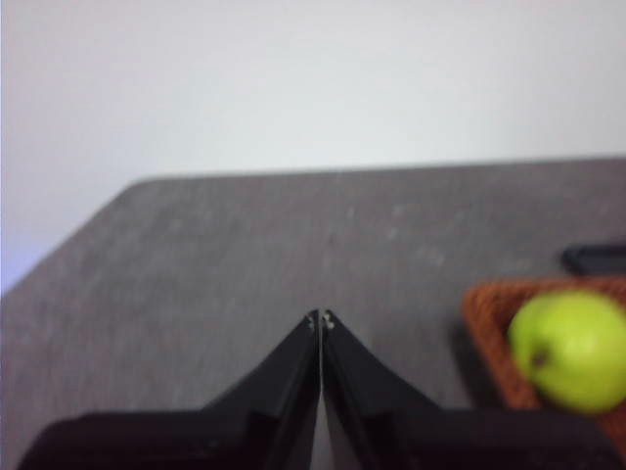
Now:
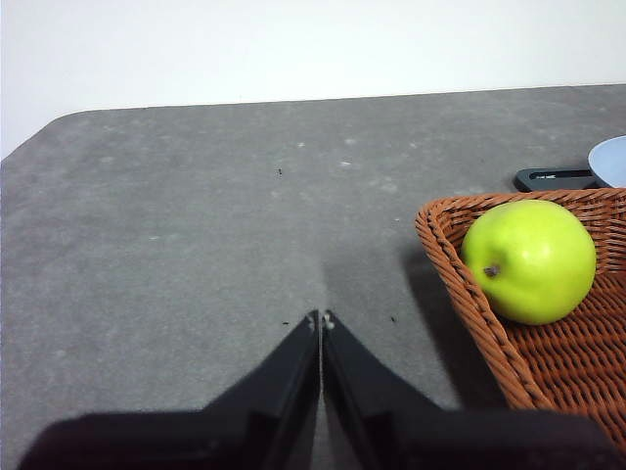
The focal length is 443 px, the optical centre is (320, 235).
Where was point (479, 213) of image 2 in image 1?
[525, 301]
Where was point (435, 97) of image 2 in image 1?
[482, 166]
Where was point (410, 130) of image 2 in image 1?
[456, 200]
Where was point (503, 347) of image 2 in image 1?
hidden
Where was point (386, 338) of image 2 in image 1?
hidden
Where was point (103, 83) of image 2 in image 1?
[174, 153]
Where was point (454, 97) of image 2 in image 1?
[501, 166]
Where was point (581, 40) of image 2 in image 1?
out of view
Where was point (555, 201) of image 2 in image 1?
[601, 291]
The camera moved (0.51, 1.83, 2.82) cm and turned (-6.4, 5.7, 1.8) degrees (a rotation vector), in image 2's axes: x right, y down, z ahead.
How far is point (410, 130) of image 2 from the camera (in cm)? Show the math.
Match in image 1: (456, 200)
Lens distortion: small
With the camera's turn undone = (456, 200) rotated by (6.4, -5.7, -1.8) degrees = (409, 147)
Disparity in y = 147 − 130 = 17 px
Pixels from centre = 147 − 235 = -88 px
Depth = (focal length × move down − pixels from centre × move ahead) / disparity = (443 × 1.83 − (-88) × 2.82) / 17 = (810.69 − (-248.16)) / 17 = 1058.85 / 17 = 62.3 cm
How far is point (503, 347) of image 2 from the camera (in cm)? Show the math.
Match in image 1: hidden, so can't triangulate
Estimated depth ≈ 19.5 cm
